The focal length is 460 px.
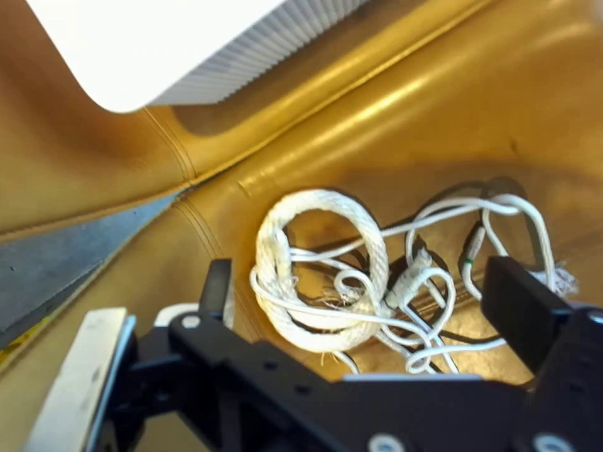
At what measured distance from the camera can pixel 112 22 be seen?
243 millimetres

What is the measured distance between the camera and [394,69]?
0.39 metres

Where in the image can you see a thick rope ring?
(274, 250)

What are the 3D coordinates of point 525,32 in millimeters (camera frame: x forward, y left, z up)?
(372, -175, 152)

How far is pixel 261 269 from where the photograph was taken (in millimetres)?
427

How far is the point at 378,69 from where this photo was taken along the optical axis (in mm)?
390

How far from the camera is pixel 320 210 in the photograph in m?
0.43

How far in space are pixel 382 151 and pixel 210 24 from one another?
8.46 inches

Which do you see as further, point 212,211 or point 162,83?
point 212,211

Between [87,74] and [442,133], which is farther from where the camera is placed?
[442,133]

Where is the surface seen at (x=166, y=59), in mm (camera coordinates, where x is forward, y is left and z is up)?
(243, 72, 89)

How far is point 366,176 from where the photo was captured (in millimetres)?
418

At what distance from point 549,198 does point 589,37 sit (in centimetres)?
12.9

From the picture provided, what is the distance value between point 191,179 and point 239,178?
0.150 feet

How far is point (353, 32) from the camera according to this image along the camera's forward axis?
37.4 cm

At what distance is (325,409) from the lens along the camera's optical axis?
7.9 cm

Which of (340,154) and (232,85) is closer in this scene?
(232,85)

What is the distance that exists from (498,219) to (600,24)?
0.548ft
